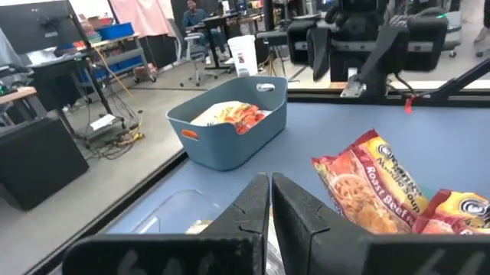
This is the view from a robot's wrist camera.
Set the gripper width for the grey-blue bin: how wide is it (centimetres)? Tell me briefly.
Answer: Around 27.8 centimetres, I'd say.
